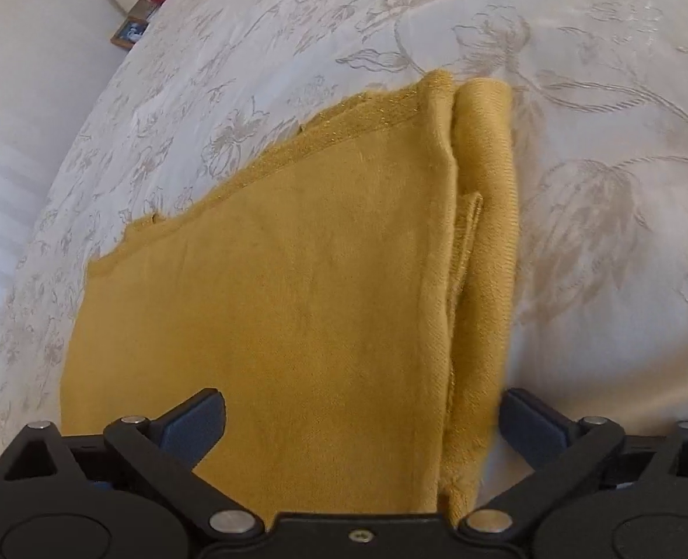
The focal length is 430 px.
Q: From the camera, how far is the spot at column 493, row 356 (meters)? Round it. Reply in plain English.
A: The spot at column 493, row 356 has a depth from the camera of 0.13 m.
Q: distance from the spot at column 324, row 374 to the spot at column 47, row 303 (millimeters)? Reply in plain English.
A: Going straight from the spot at column 324, row 374 to the spot at column 47, row 303 covers 604 mm.
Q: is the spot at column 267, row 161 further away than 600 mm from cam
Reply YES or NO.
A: NO.
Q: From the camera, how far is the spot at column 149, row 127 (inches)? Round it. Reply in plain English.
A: From the lens, the spot at column 149, row 127 is about 20 in away.
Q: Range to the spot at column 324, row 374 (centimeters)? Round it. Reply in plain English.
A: The distance between the lens and the spot at column 324, row 374 is 16 cm.
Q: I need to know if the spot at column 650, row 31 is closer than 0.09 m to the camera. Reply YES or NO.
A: NO.
